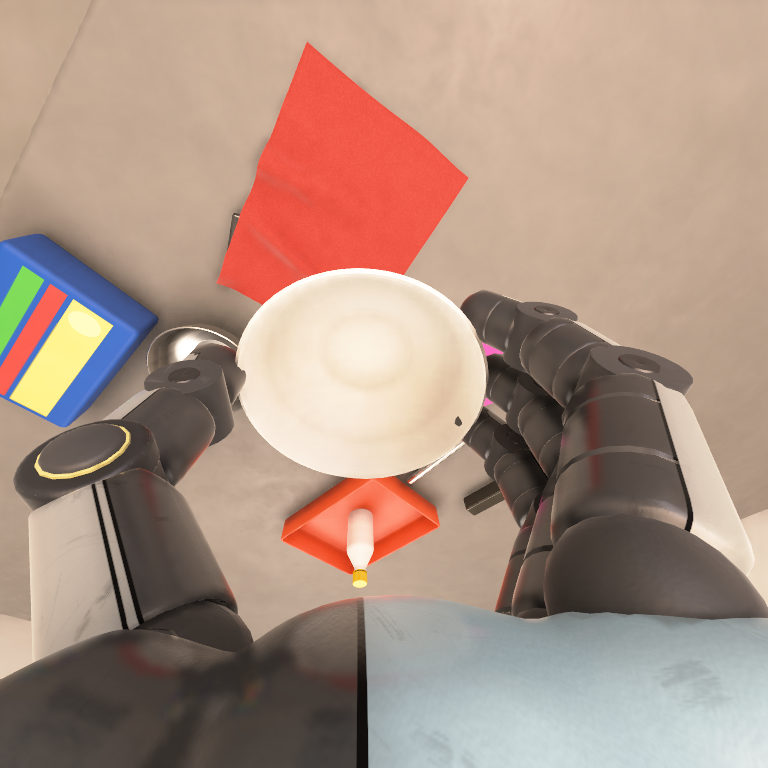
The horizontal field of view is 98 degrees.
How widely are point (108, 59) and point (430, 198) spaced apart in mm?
361

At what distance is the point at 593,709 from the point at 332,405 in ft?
0.599

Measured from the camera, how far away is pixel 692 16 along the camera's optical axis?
0.341 meters

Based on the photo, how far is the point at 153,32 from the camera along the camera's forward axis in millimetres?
328

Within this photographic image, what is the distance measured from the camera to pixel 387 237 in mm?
441

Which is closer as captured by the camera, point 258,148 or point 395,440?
point 395,440

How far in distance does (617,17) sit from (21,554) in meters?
1.418

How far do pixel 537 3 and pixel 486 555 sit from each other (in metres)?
1.016

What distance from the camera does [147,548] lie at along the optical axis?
0.217 ft

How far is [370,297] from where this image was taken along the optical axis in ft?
0.546

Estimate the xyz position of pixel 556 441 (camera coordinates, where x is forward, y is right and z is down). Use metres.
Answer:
(0.112, 0.058, 0.019)

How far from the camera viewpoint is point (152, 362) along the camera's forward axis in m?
0.472

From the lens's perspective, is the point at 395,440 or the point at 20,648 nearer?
the point at 395,440

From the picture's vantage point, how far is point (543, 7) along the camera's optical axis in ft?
1.089

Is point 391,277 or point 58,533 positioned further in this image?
point 391,277

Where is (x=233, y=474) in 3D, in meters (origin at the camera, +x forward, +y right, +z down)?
(0.674, -0.306, 0.184)

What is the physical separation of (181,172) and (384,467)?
17.05 inches

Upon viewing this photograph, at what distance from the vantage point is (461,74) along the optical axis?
0.357 meters

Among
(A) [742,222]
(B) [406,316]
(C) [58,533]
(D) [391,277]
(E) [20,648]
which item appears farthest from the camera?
(E) [20,648]

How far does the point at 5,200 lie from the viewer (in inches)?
15.71

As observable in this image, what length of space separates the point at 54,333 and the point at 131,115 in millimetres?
282

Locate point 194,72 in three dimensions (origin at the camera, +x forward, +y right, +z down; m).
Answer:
(0.345, -0.197, -0.325)

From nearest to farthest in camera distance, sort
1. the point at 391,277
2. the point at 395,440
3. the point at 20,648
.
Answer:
the point at 391,277 < the point at 395,440 < the point at 20,648
